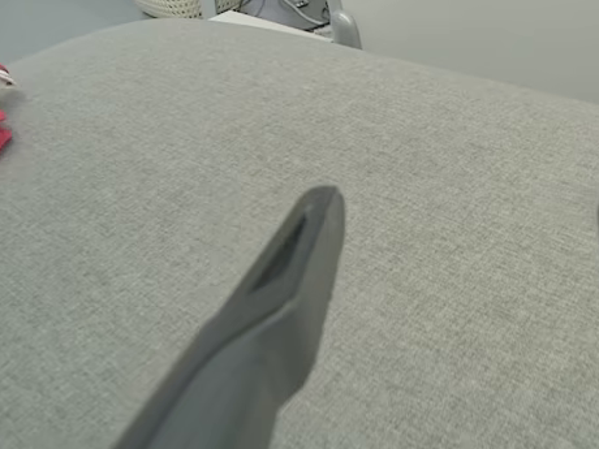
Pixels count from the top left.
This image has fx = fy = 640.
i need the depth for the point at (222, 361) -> approx. 0.081 meters
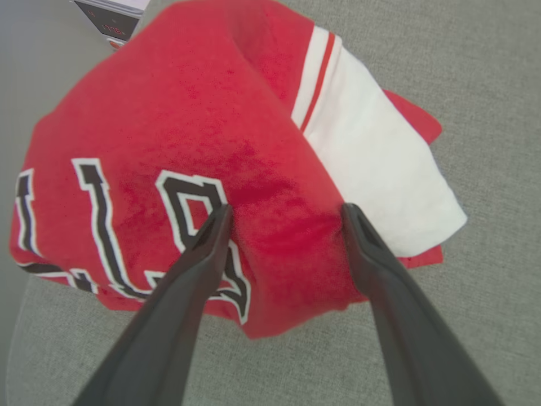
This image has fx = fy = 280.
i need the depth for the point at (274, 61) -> approx. 0.124 meters
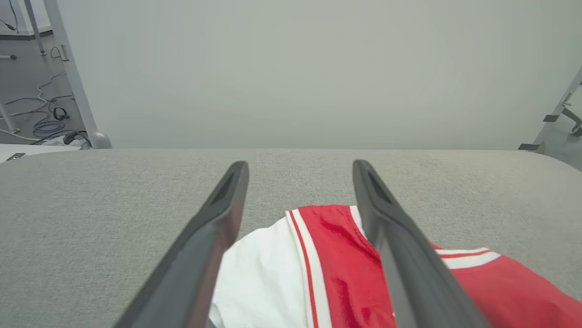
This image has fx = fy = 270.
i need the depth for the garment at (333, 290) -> approx. 0.228 meters
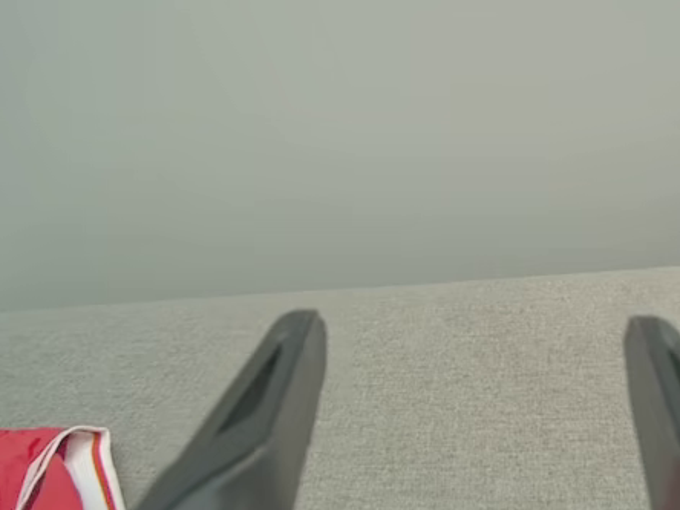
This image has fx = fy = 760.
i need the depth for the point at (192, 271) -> approx. 0.797 meters
